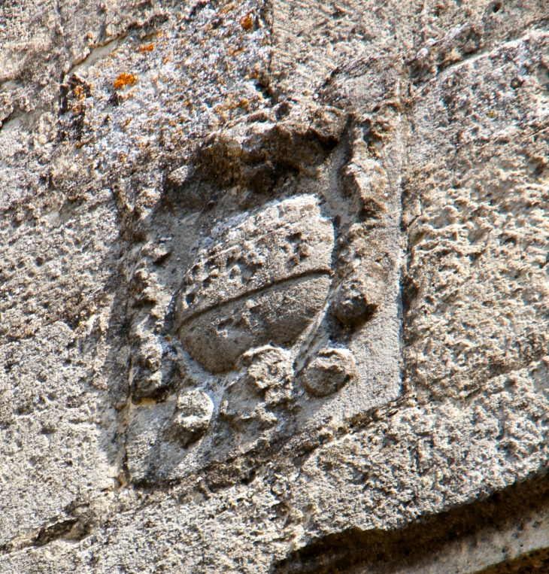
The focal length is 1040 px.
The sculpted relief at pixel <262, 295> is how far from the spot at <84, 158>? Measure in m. 0.46
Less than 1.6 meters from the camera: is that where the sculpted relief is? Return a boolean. true
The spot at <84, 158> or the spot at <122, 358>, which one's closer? spot at <122, 358>
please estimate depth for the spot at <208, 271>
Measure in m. 1.21
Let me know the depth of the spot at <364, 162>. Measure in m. 1.20
